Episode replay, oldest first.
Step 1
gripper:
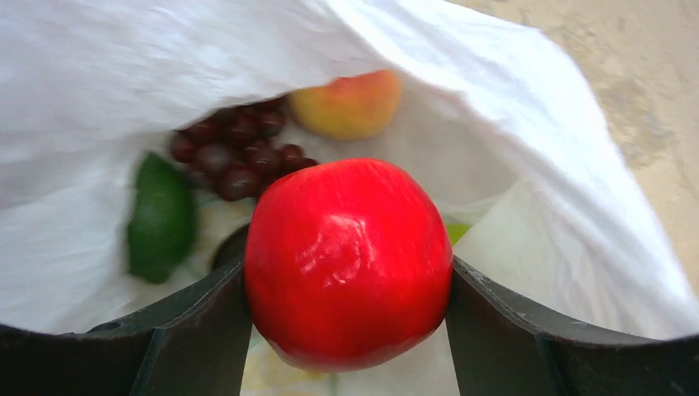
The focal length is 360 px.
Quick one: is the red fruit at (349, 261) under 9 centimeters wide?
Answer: Yes.
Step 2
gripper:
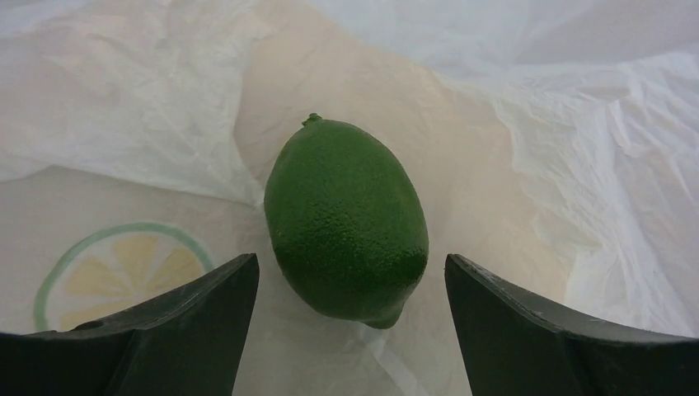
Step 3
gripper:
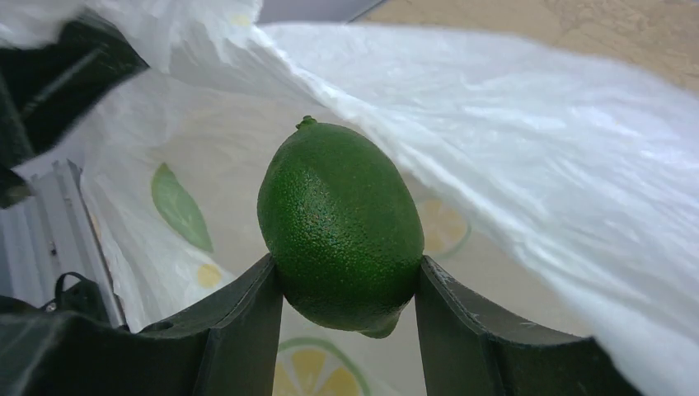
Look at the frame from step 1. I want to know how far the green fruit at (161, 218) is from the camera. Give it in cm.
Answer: 22.2 centimeters.
